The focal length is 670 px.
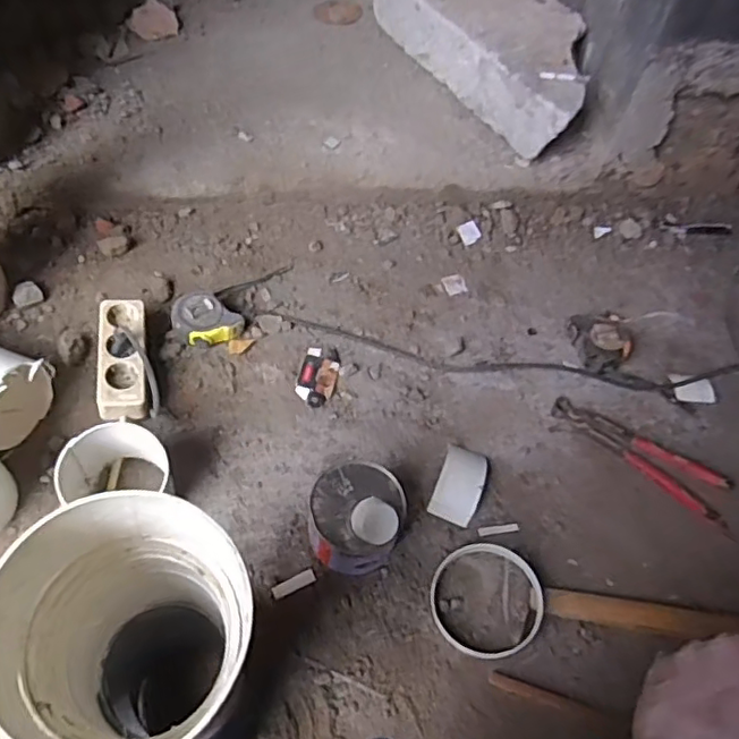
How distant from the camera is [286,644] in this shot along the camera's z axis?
0.699 meters

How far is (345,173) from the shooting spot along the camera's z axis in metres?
1.018

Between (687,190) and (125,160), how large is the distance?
0.880m

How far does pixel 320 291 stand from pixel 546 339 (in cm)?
33.4

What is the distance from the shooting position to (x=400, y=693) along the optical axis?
68.2 cm

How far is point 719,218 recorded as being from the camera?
3.612ft

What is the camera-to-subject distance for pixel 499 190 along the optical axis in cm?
105.4

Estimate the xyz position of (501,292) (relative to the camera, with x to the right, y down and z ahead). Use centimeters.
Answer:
(19.5, -11.3, 100.5)

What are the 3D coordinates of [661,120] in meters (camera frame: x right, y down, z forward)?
(0.416, -0.356, 0.984)

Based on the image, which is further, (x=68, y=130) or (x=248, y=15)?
(x=248, y=15)

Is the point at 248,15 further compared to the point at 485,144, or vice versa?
the point at 248,15

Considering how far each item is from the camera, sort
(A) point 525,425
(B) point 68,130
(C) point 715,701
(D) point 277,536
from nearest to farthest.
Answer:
(C) point 715,701 → (D) point 277,536 → (A) point 525,425 → (B) point 68,130

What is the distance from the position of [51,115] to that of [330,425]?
0.684 m

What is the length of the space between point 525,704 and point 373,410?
14.74 inches

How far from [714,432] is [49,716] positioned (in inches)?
32.19

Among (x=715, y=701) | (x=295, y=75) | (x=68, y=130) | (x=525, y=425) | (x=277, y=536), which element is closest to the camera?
(x=715, y=701)

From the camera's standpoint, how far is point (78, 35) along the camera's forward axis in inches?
44.17

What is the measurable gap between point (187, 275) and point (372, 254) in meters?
0.282

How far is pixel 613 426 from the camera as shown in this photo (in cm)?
86.4

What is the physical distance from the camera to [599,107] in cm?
104.0

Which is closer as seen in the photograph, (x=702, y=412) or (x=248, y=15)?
(x=702, y=412)

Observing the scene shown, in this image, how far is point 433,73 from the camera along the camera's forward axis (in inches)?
44.35

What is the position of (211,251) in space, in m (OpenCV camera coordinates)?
(-0.242, -0.180, 1.005)
